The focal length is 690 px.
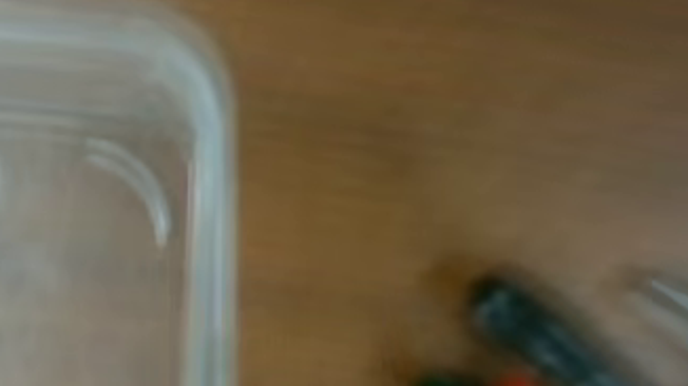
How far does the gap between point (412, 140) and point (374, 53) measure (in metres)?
0.030

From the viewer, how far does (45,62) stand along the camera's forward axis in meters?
0.208

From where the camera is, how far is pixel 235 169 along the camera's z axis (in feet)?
0.713

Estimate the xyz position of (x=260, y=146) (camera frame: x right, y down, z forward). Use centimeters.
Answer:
(-2.7, -1.5, 21.8)

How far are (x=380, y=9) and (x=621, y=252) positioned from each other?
110mm

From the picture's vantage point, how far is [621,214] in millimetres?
235

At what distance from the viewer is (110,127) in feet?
0.694

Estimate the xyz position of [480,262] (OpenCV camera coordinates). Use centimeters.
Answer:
(4.3, 2.3, 22.9)

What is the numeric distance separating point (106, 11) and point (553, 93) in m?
0.145

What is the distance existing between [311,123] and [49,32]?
88 mm

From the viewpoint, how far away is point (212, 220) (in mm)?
216

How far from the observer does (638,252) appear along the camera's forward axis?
0.775 feet

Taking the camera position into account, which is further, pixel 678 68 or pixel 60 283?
pixel 678 68

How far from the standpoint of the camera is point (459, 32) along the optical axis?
8.97 inches

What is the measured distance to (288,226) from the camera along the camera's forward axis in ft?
0.720

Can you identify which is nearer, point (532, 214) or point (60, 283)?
point (60, 283)

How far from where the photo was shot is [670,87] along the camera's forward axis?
0.238 meters

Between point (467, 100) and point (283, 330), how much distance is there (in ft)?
0.309

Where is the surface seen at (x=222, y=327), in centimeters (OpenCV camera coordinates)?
(-3.9, 4.4, 21.6)

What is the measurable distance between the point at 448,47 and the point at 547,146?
1.77 inches
